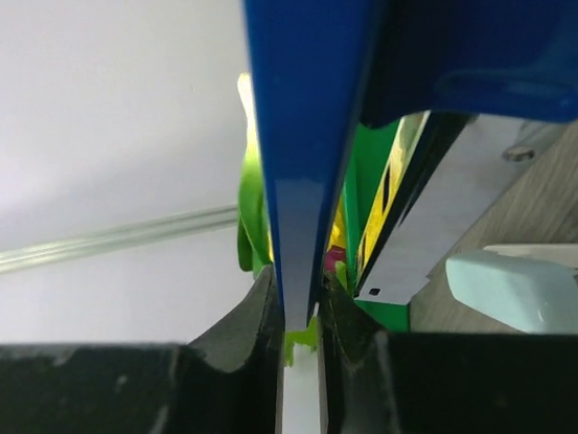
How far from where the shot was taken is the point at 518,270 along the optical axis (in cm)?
15.8

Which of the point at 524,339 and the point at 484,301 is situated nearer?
the point at 524,339

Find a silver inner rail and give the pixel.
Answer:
(463, 198)

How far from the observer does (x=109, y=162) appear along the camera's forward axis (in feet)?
2.07

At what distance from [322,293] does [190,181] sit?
1.989 ft

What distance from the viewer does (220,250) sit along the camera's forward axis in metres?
0.70

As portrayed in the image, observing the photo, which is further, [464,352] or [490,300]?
[490,300]

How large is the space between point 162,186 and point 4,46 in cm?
27.2

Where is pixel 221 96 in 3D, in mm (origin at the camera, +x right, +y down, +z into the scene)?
(-97, -173, 600)

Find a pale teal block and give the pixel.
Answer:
(515,292)

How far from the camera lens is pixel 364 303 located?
387 millimetres

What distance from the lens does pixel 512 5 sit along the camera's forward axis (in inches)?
1.65

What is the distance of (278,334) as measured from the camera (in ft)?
0.36

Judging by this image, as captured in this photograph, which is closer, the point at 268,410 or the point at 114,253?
the point at 268,410

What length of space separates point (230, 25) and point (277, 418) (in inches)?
20.71

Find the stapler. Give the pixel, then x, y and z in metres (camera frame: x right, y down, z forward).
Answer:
(309, 130), at (0.003, -0.011, 0.051)

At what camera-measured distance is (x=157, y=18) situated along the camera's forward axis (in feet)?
1.67

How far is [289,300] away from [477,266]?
0.12 metres

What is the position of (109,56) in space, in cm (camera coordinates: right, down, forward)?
(-22.6, -20.1, 52.7)

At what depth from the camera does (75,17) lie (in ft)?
1.60
